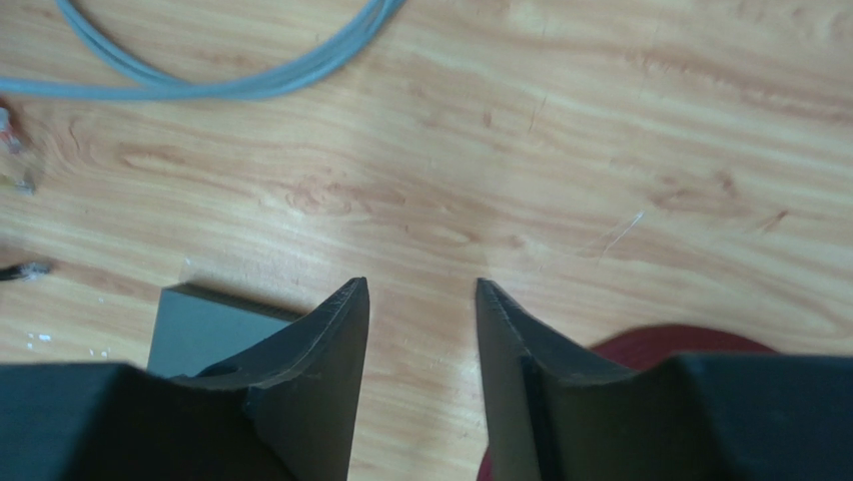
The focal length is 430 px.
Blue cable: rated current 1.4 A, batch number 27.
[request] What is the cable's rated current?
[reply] 1.4 A
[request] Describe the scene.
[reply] Two dark gripper fingers extend over a light wood-grain surface, with nothing visible between their tips. A dark grey, box-like object is at the lower left and a dark red object with a curved edge is at the lower right, both partly hidden by the gripper. A light blue cable curves across the upper left, and a few small items are cut off at the left edge.
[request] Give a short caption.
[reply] Open gripper above a wood-grain tabletop
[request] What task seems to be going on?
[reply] Possibly reaching for something on a table
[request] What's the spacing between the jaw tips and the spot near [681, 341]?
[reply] Approx. 22.5 centimetres.
